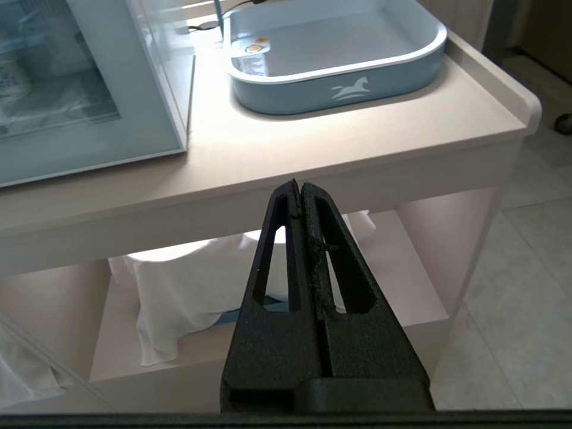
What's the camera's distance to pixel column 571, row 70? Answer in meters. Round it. 2.01
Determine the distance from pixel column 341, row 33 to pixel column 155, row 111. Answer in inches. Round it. 18
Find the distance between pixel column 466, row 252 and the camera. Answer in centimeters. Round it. 71
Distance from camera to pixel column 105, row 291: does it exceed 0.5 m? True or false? True.
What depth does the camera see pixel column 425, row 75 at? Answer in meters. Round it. 0.58
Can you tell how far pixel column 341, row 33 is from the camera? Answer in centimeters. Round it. 76
